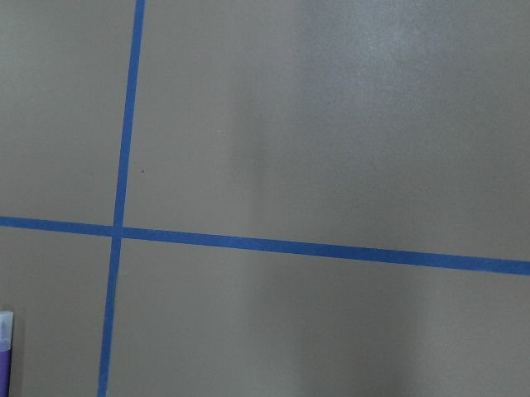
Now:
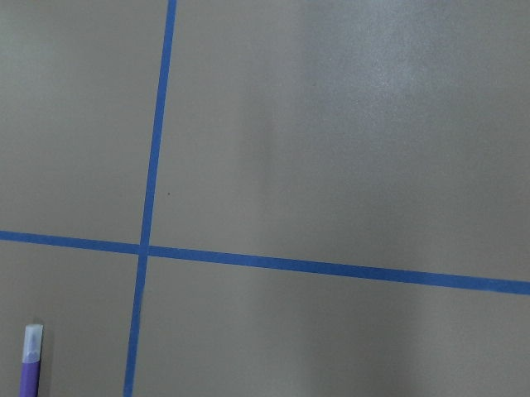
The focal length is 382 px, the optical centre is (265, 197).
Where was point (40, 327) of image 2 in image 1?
[10, 314]
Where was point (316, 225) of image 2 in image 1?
[300, 203]
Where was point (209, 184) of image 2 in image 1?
[186, 161]
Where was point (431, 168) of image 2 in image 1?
[424, 139]
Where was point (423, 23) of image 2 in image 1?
out of view
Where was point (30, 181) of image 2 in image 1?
out of view
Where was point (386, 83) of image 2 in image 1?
[375, 47]
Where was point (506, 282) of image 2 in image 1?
[502, 261]
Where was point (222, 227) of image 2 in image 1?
[200, 206]
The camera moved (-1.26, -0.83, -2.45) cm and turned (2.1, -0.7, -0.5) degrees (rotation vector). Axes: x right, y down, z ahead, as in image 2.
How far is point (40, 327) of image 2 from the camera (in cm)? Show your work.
Match in image 1: (10, 314)
Lens distortion: small
Corrected for the turn = (10, 314) rotated by (-2.1, 0.7, 0.5) degrees = (13, 326)
Disparity in x = 13 − 40 = -27 px
Pixels from centre = 13 − 265 = -252 px
Depth = (focal length × move right − pixels from centre × move ahead) / disparity = (382 × (-1.26) − (-252) × (-2.45)) / (-27) = (-481.32 − 617.4) / (-27) = -1098.72 / (-27) = 40.7 cm
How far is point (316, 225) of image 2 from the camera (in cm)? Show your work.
Match in image 1: (300, 203)
Lens distortion: small
Corrected for the turn = (300, 203) rotated by (-2.1, 0.7, 0.5) degrees = (305, 217)
Disparity in x = 305 − 316 = -11 px
Pixels from centre = 305 − 265 = 40 px
Depth = (focal length × move right − pixels from centre × move ahead) / disparity = (382 × (-1.26) − 40 × (-2.45)) / (-11) = (-481.32 − (-98)) / (-11) = -383.32 / (-11) = 34.8 cm
